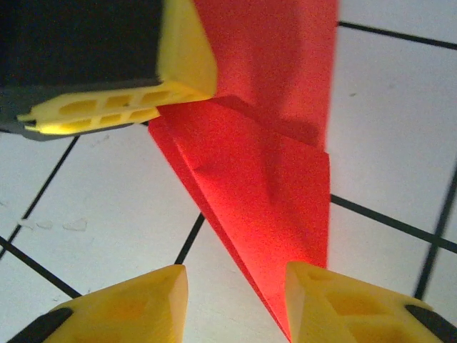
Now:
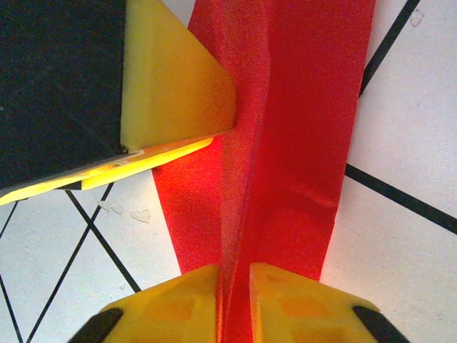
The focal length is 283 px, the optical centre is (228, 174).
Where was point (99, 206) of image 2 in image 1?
[20, 225]
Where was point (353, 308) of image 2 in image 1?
on the gripper
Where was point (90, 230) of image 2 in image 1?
[6, 251]
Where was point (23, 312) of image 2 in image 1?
out of view
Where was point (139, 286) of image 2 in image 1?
[78, 292]
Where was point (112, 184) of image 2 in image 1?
[36, 200]
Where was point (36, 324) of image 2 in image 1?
out of view
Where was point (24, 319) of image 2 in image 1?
out of view
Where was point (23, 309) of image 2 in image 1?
out of view
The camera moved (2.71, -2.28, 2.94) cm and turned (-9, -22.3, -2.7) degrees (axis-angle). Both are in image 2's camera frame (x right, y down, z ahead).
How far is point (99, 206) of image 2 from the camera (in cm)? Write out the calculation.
Same point in image 1: (20, 225)
Lens distortion: small
Corrected for the turn = (20, 225) rotated by (9, 22.3, 2.7) degrees = (158, 169)
Parallax in x = 158 − 99 = 59 px
Pixels from centre = 158 − 228 = -70 px
Depth = (focal length × move right − pixels from centre × move ahead) / parallax = (283 × 2.71 − (-70) × 2.94) / 59 = (766.93 − (-205.8)) / 59 = 972.73 / 59 = 16.5 cm
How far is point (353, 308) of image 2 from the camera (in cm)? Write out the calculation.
Same point in image 1: it moves with the camera, so can't triangulate
Depth by eye ≈ 6.2 cm
